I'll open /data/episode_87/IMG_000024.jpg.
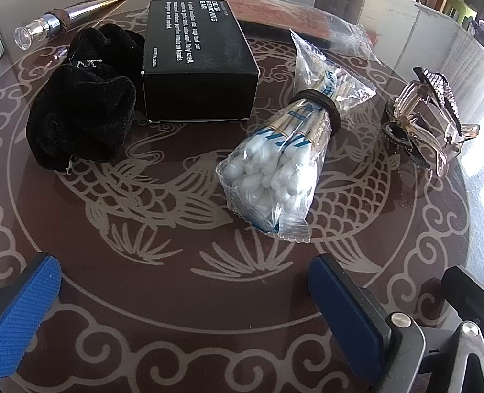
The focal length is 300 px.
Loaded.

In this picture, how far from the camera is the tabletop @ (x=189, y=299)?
0.113 m
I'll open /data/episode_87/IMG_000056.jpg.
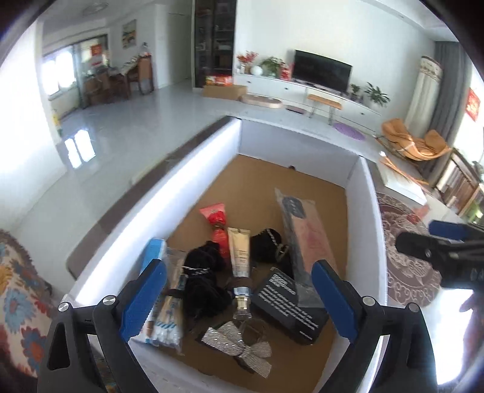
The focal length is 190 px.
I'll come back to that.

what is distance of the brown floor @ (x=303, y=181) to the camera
0.414 m
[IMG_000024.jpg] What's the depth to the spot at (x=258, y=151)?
0.116 m
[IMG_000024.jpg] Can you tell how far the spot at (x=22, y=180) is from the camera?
0.124 m
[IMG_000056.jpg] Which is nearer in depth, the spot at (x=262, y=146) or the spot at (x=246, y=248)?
the spot at (x=246, y=248)
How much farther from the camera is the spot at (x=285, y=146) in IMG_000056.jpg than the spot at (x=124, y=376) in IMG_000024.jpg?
0.322 m
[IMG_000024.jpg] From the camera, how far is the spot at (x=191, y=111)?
0.155 m
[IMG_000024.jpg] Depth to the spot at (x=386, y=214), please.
0.153 m
